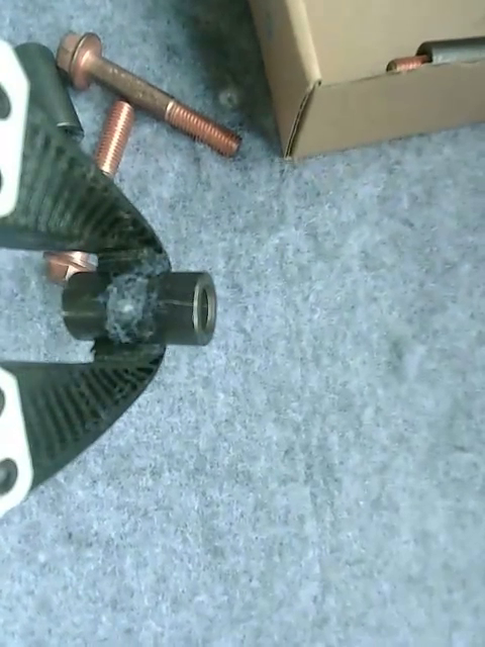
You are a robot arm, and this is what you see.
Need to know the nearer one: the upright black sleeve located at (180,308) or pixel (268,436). The upright black sleeve located at (180,308) is in front.
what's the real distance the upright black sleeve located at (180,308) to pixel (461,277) That's roughly 5.0 inches.
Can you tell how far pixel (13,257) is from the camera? Estimated at 6.9 inches.
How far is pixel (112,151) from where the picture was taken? Its depth is about 6.8 inches.
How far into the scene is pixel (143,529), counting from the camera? That's 6.8 inches.
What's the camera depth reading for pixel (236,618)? Roughly 6.8 inches from the viewpoint.
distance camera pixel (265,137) 7.1 inches or so.
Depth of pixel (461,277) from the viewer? It's 7.1 inches away.
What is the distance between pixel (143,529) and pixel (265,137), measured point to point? It comes to 6.2 inches.
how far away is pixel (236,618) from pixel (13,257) About 6.4 inches, straight-line.
